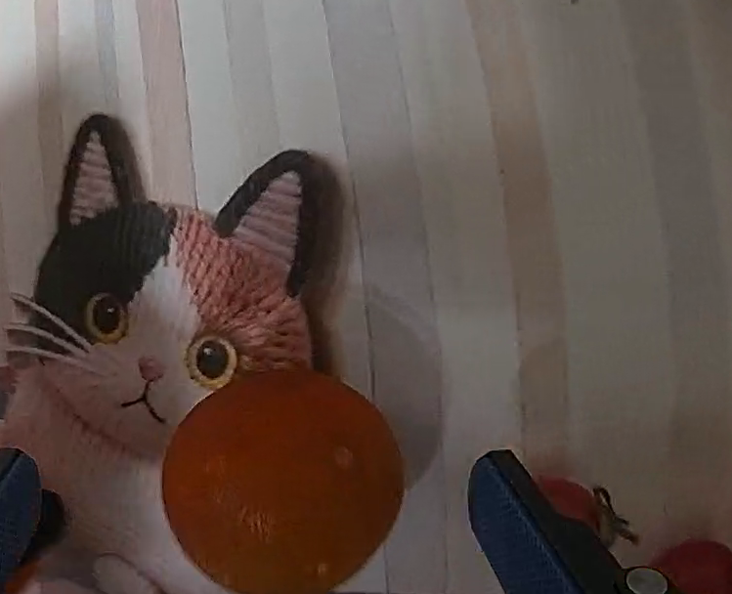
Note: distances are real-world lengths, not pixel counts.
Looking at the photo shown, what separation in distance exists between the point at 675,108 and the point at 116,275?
6.42 inches

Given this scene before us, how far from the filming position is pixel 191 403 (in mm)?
168

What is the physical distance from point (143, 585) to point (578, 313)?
0.531 ft

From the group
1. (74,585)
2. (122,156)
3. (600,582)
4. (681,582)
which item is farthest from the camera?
(74,585)

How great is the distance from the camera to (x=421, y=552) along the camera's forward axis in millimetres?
156

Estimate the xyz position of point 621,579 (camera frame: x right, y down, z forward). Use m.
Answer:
(0.039, 0.041, 0.076)

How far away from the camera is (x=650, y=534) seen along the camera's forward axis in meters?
0.141

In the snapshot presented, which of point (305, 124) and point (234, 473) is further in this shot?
point (305, 124)

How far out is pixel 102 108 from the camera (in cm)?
16.7

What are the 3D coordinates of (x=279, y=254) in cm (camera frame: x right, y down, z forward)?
(-2.3, -1.1, 15.8)

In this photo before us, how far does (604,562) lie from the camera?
0.080 metres

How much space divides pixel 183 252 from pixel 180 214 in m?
0.011

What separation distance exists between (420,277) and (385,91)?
1.88 inches

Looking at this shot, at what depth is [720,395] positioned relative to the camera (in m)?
0.134

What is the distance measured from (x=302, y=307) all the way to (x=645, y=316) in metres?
0.088

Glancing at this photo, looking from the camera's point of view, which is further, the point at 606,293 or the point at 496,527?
the point at 606,293

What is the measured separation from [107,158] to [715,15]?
0.587ft

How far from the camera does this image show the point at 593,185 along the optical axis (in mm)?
138

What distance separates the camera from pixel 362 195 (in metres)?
0.152

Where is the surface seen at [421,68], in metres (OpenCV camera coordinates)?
(0.016, -0.057, 0.145)

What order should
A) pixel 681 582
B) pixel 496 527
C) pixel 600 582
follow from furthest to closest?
pixel 681 582, pixel 496 527, pixel 600 582

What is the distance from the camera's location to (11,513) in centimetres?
8.7

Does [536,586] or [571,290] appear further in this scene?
[571,290]
